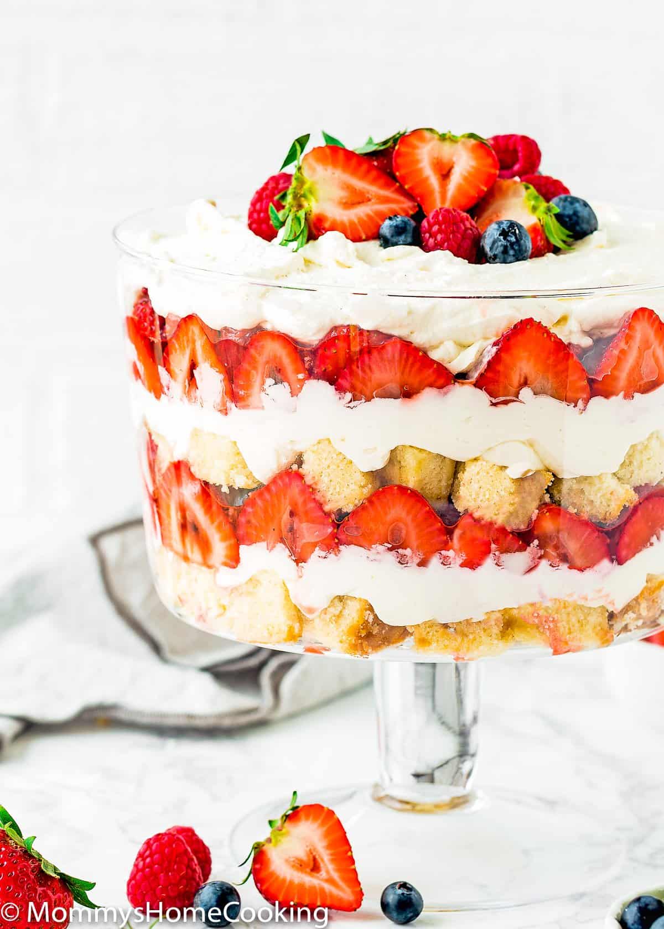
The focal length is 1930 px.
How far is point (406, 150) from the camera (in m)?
0.588
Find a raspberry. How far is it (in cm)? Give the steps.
Position in the image: (164, 874)
Edges: (147, 909), (180, 836)
Apparent size = √((180 − 147)² + (909 − 836)²) = 80 px
True size ≈ 2.4 cm
Distance from the camera = focal length × true size ÷ apparent size = 1930 × 2.4 ÷ 80 = 57.9 cm
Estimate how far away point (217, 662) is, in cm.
74.6
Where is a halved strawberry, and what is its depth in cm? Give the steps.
Position in the image: (340, 197)
Edges: (273, 214), (404, 191)
Apparent size = √((404 − 273)² + (214 − 191)²) = 133 px
True size ≈ 4.1 cm
Distance from the camera = focal length × true size ÷ apparent size = 1930 × 4.1 ÷ 133 = 59.5 cm
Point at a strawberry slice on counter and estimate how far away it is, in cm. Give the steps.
Position in the image: (307, 861)
Edges: (270, 820), (353, 911)
Apparent size = √((353 − 270)² + (911 − 820)²) = 123 px
True size ≈ 3.7 cm
Distance from the camera = focal length × true size ÷ apparent size = 1930 × 3.7 ÷ 123 = 58.1 cm
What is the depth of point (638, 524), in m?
0.556
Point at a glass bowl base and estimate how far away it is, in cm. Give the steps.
Position in the image: (462, 846)
Edges: (233, 830), (621, 860)
Apparent size = √((621 − 233)² + (860 − 830)²) = 389 px
True size ≈ 12.8 cm
Distance from the camera = focal length × true size ÷ apparent size = 1930 × 12.8 ÷ 389 = 63.5 cm
